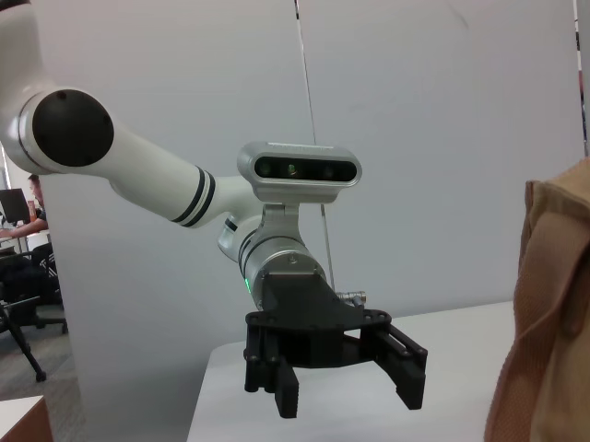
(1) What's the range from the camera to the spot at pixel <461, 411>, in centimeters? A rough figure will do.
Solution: approx. 54cm
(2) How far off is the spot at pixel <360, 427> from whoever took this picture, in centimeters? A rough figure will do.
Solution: approx. 53cm
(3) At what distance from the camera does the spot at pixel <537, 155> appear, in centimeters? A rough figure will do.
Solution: approx. 87cm
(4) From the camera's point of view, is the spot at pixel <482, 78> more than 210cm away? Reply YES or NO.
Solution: NO
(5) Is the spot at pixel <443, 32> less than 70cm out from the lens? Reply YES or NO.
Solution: NO
